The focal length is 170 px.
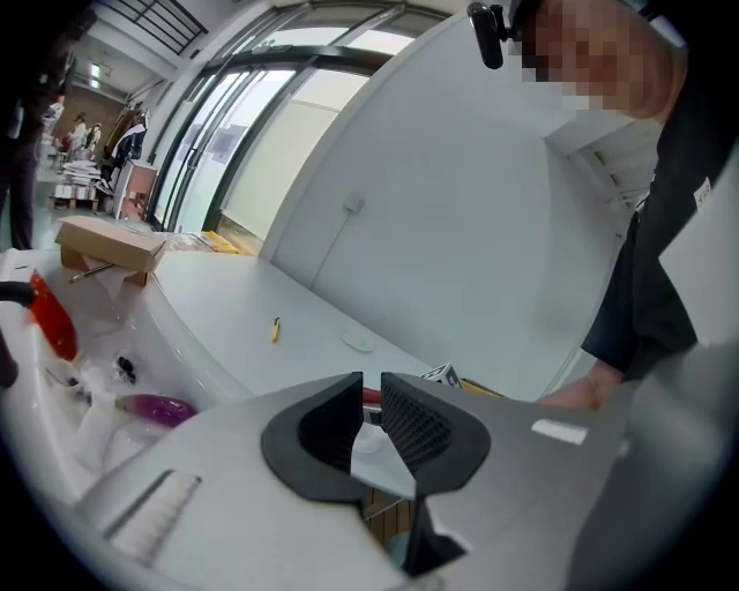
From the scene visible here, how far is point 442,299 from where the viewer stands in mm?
879

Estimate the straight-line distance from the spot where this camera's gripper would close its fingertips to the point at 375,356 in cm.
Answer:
52.9

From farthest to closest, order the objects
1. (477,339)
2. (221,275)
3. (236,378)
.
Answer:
(477,339)
(221,275)
(236,378)

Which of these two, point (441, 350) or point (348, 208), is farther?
point (441, 350)

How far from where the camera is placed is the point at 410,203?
80.8cm

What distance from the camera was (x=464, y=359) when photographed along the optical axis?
93.3cm

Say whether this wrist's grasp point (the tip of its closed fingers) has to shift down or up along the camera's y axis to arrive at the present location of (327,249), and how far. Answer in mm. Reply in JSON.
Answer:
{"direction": "up", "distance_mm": 274}

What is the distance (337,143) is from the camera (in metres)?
0.770

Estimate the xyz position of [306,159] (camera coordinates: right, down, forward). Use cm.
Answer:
(-35.5, -72.4, 78.2)

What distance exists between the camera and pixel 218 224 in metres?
1.245

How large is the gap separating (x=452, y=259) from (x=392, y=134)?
75.2 cm

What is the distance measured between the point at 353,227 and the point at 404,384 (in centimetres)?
85.8

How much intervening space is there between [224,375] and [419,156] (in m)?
1.121

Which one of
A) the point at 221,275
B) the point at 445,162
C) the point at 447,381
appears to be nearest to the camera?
the point at 447,381

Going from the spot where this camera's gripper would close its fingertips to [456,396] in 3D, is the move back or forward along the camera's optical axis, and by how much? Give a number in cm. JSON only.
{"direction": "back", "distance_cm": 3.8}

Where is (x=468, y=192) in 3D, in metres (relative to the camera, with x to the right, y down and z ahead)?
(0.506, -0.525, 0.769)

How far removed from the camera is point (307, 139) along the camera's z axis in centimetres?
103.1

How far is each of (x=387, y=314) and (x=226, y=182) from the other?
173.6 cm

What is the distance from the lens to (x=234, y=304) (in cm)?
43.3

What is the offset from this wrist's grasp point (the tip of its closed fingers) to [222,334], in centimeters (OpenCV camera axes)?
(-34.7, 4.3, 20.7)

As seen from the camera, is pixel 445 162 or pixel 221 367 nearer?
pixel 221 367

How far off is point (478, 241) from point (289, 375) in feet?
3.244

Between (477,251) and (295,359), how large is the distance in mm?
942

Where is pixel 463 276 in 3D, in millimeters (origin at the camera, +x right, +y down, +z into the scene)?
(484, -82, 850)

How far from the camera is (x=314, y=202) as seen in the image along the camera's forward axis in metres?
0.838

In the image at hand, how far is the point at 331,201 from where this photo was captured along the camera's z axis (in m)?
0.833

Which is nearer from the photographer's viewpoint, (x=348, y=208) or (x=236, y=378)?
(x=236, y=378)
